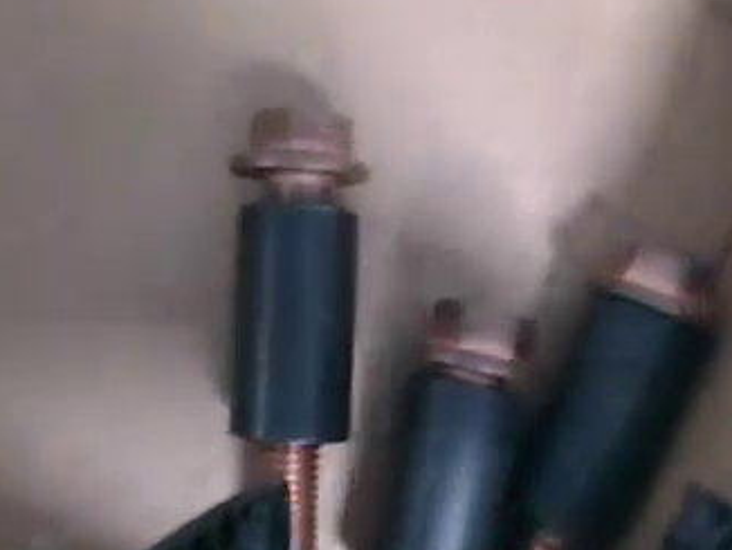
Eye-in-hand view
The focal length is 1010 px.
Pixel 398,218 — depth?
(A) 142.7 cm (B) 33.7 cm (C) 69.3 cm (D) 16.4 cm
(D) 16.4 cm
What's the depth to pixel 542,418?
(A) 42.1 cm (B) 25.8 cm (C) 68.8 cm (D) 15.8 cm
(D) 15.8 cm
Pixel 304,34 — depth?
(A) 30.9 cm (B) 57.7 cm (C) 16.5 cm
(C) 16.5 cm
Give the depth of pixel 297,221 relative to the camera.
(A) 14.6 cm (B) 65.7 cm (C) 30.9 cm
(A) 14.6 cm
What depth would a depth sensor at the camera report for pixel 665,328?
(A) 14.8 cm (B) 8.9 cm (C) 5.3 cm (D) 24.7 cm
(A) 14.8 cm
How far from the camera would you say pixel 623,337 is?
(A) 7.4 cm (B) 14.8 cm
(B) 14.8 cm
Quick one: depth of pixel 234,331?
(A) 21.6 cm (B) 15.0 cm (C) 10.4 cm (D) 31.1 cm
(B) 15.0 cm
